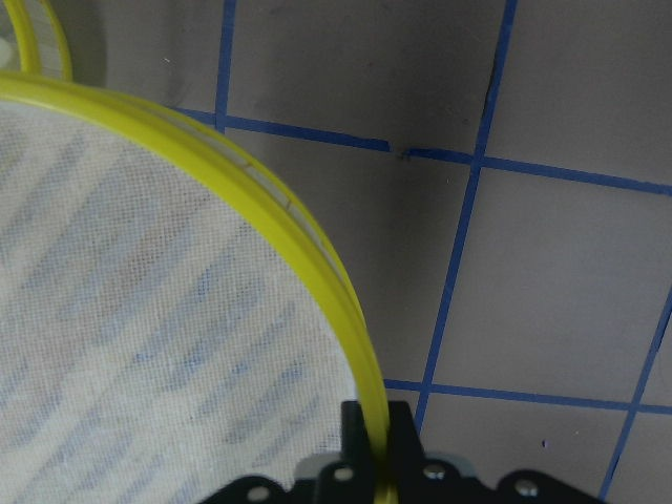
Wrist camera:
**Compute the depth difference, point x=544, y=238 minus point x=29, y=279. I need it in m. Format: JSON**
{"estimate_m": 0.313}

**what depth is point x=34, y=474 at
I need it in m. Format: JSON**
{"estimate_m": 0.175}

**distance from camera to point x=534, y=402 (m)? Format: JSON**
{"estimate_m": 0.523}

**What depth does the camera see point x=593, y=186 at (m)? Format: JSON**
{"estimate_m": 0.463}

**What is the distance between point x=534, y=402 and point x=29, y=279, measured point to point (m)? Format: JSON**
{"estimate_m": 0.503}

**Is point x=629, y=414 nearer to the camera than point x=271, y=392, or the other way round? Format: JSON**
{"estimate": "point x=271, y=392"}

